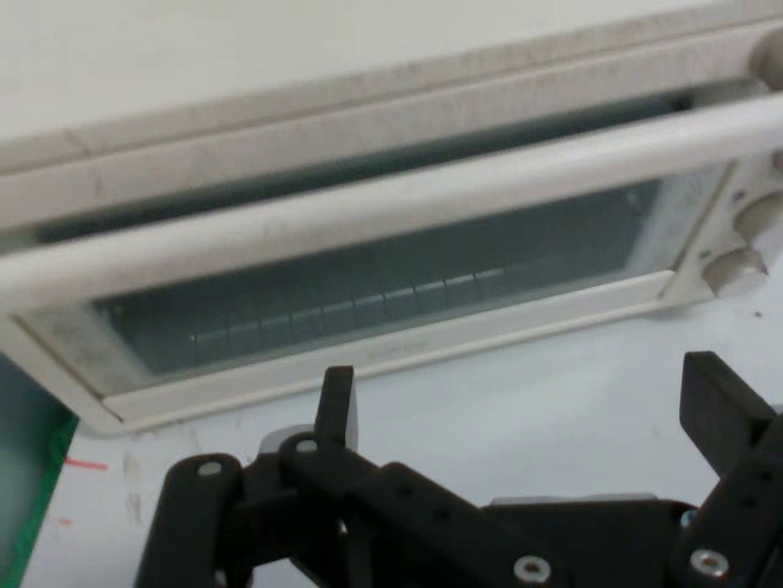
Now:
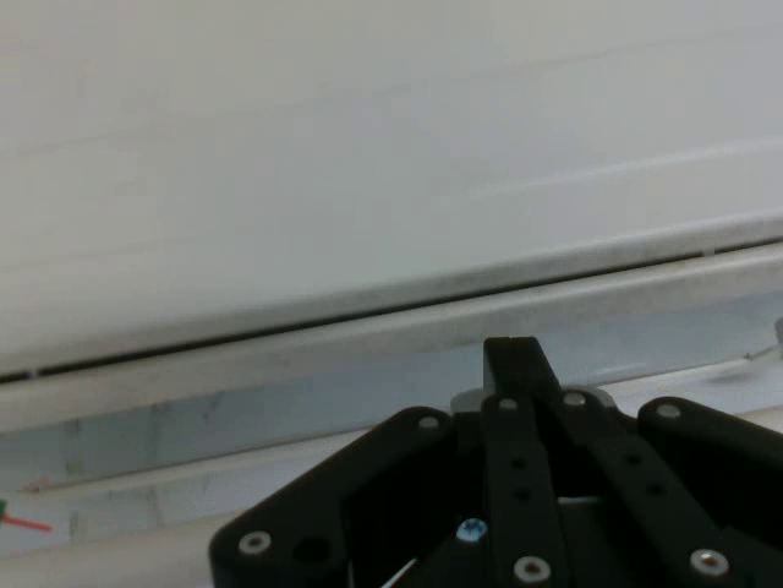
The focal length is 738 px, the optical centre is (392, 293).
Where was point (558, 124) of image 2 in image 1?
out of view
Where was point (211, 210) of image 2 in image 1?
[266, 45]
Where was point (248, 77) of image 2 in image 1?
out of view
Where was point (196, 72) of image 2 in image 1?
out of view
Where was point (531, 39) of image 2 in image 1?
out of view
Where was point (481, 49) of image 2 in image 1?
out of view
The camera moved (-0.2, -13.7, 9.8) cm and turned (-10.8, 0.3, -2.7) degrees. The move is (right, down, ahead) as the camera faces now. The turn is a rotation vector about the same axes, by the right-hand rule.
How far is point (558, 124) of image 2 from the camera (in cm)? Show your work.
Match in image 1: out of view, so can't triangulate
Depth by eye ≈ 18.1 cm
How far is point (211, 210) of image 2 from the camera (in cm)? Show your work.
Match in image 1: (266, 45)
Lens distortion: small
Without the rotation = (266, 45) rotated by (10.8, -0.3, 2.7) degrees = (267, -129)
Shift in y = -129 - 210 = -339 px
Pixels from centre = -129 - 293 = -422 px
Depth = (focal length × move down - pixels from centre × move ahead) / shift = (738 × (-13.7) - (-422) × 9.8) / (-339) = (-10110.6 - (-4135.6)) / (-339) = -5975 / (-339) = 17.6 cm
